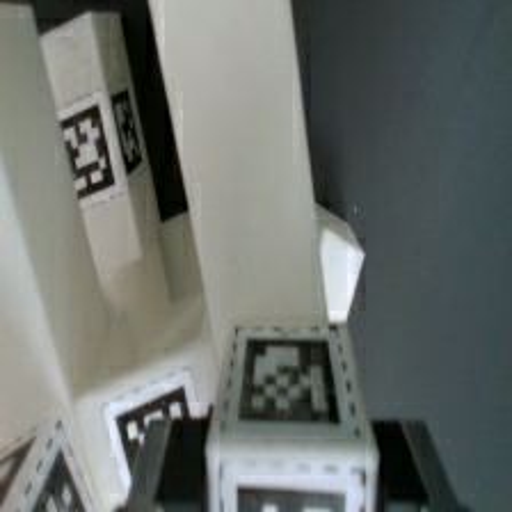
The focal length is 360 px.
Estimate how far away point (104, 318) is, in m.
0.121
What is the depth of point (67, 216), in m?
0.108
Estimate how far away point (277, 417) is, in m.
0.067
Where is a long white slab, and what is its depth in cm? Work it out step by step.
Position in the image: (229, 67)
Edges: (183, 176), (306, 152)
Size in pixels = √((306 - 183)² + (176 - 152)²) = 125 px
True size ≈ 3.0 cm
Depth = focal length · true size / size in pixels = 360 · 3.0 / 125 = 8.6 cm
